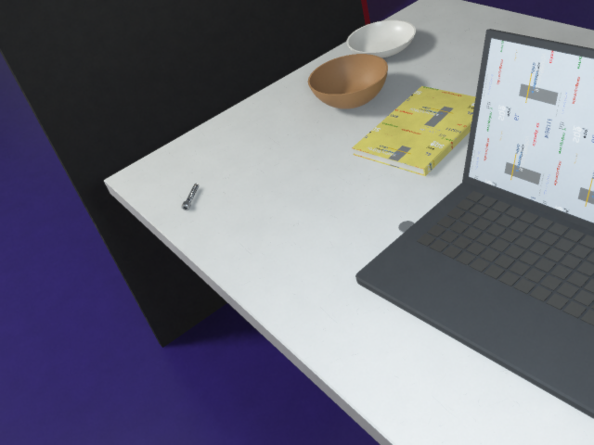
Query: Is it the case that the book near 419,131 lies farther from the camera than the bowl near 349,80?
[A] No
[B] Yes
Result: [A]
Query: Distance from camera: which is greater, pixel 105,151 or pixel 426,273?
[A] pixel 105,151
[B] pixel 426,273
Result: [A]
Query: Nearer to camera: pixel 521,103, or pixel 381,394?
[A] pixel 521,103
[B] pixel 381,394
Result: [B]
Query: Could you figure out which of pixel 445,168 and pixel 476,315 is farther away?
[A] pixel 445,168
[B] pixel 476,315
Result: [A]
Query: i need the depth for pixel 424,167
[A] 921 millimeters
[B] 459 millimeters
[C] 1848 millimeters
[D] 229 millimeters
Result: [A]
